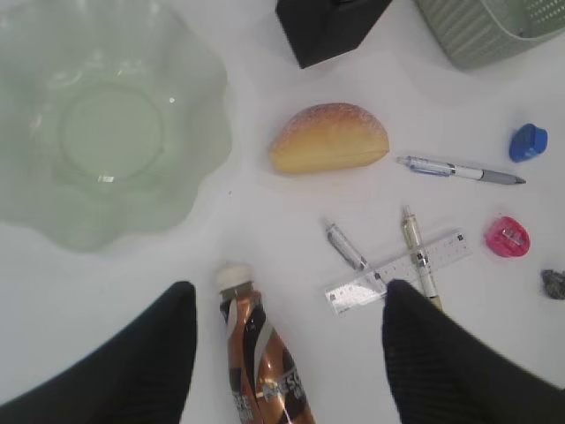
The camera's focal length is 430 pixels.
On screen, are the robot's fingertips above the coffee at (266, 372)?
Yes.

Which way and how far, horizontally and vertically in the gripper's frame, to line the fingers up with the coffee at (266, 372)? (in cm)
Move the gripper 1.7 cm to the left and 18.1 cm down.

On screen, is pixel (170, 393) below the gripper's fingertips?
Yes.

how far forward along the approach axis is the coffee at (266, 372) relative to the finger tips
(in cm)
Roughly 17.3 cm.

